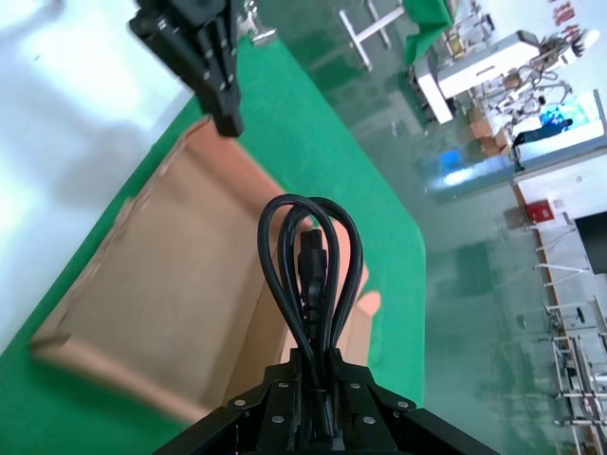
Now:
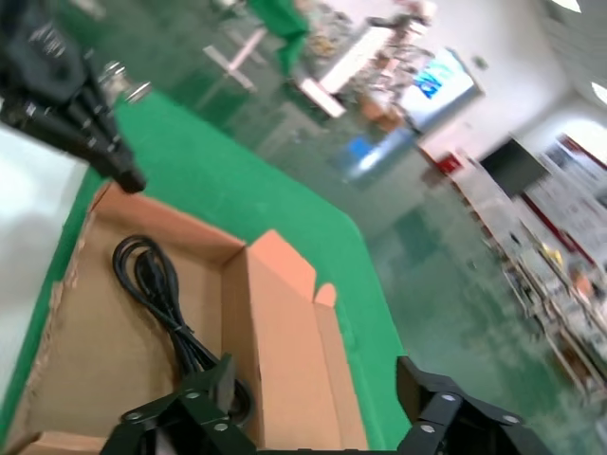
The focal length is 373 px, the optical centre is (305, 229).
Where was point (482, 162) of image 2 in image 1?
[577, 221]
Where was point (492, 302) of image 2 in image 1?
[527, 367]
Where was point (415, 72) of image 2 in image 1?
[545, 104]
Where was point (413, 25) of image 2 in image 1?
[565, 52]
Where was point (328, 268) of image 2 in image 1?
[381, 275]
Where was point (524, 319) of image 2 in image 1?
[554, 399]
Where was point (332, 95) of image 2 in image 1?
[446, 99]
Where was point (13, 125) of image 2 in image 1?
[141, 36]
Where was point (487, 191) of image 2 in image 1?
[570, 254]
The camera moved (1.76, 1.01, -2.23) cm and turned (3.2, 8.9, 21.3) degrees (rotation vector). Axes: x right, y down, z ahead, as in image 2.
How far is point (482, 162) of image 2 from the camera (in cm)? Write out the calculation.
Match in image 1: (577, 221)
Lens distortion: small
Corrected for the turn = (577, 221) rotated by (-3.2, -8.9, -21.3) degrees = (481, 162)
Parallax in x = 481 - 482 = -1 px, too small to triangulate
Estimated depth ~ 649.9 cm
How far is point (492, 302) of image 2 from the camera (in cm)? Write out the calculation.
Match in image 1: (527, 367)
Lens distortion: small
Corrected for the turn = (527, 367) rotated by (-3.2, -8.9, -21.3) degrees = (493, 304)
Parallax in y = 304 - 302 = 2 px, too small to triangulate
Estimated depth ~ 401.5 cm
